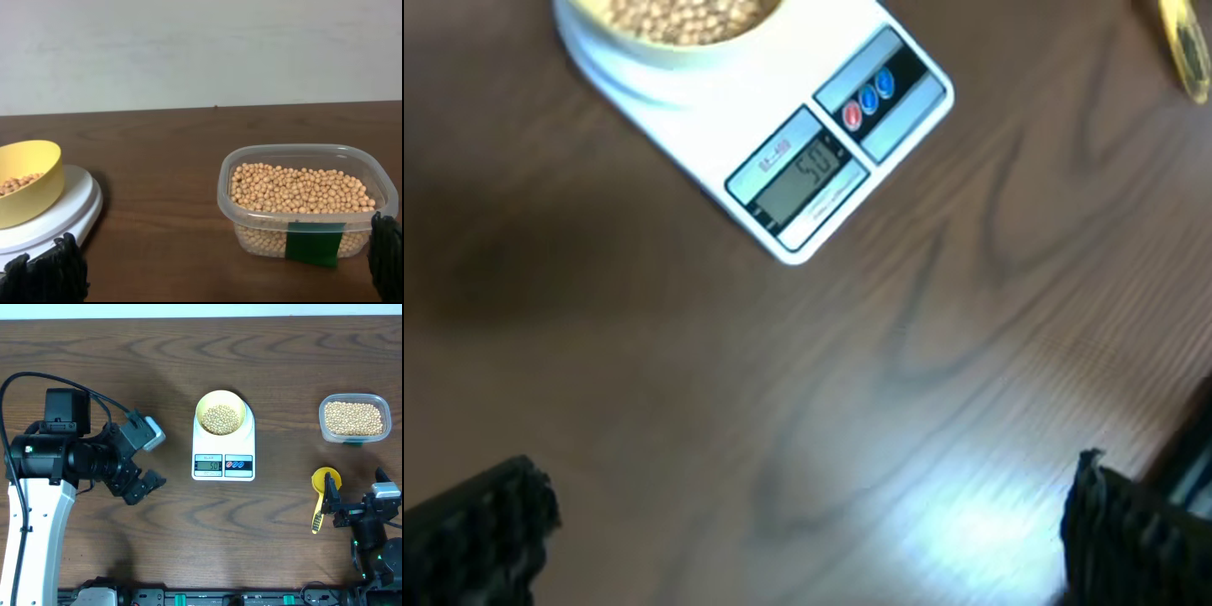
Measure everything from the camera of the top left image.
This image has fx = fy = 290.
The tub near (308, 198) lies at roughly 294 millimeters from the camera.
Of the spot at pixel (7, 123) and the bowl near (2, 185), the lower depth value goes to the bowl near (2, 185).
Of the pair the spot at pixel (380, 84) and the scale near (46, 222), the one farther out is the spot at pixel (380, 84).
